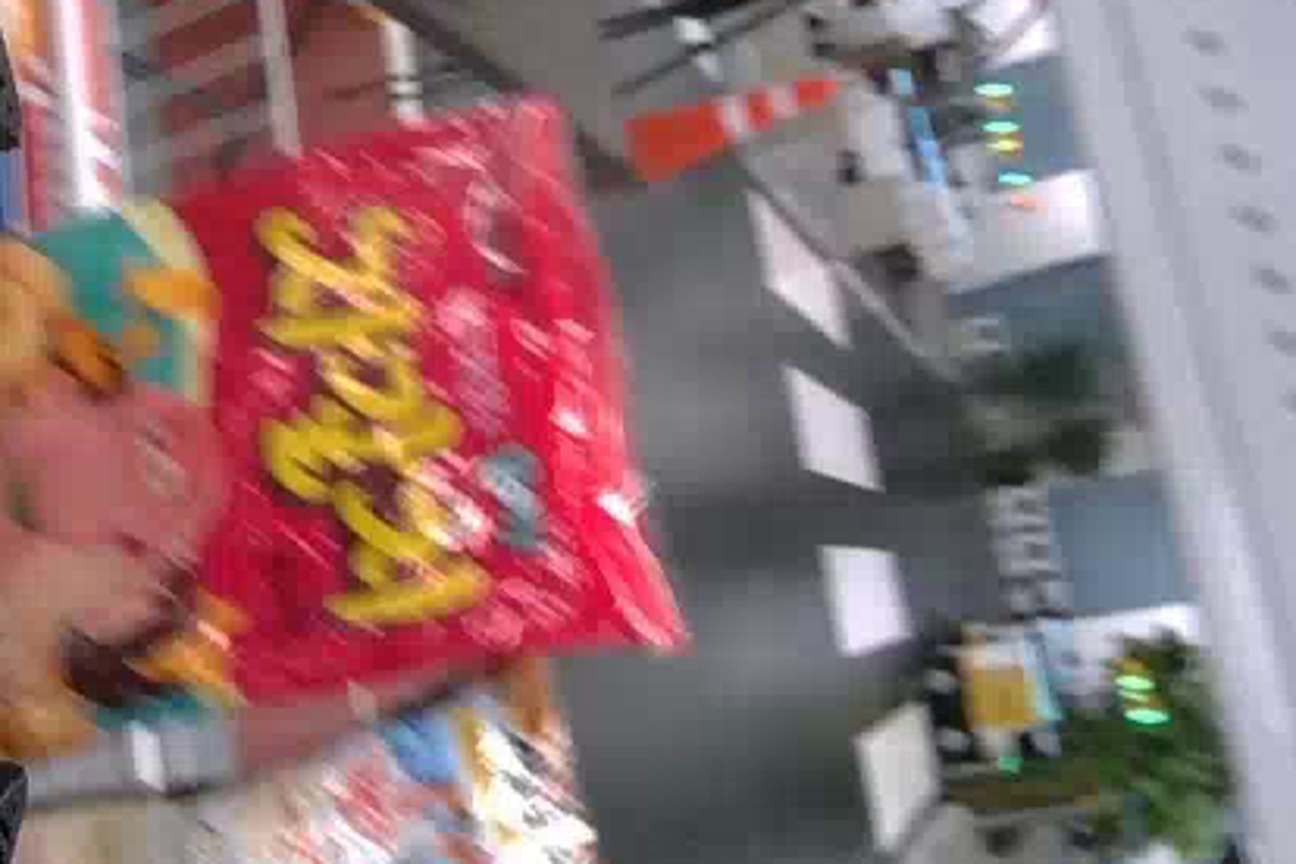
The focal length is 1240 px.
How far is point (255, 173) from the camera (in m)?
0.389
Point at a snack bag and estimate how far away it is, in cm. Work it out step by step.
Pixel: (258, 449)
Edges: (188, 202), (301, 703)
Size in pixels = sqrt((301 - 188)^2 + (703 - 202)^2) = 514 px
True size ≈ 15.7 cm
Depth = focal length * true size / size in pixels = 1240 * 15.7 / 514 = 37.9 cm
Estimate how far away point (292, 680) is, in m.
0.354
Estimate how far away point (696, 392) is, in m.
4.474
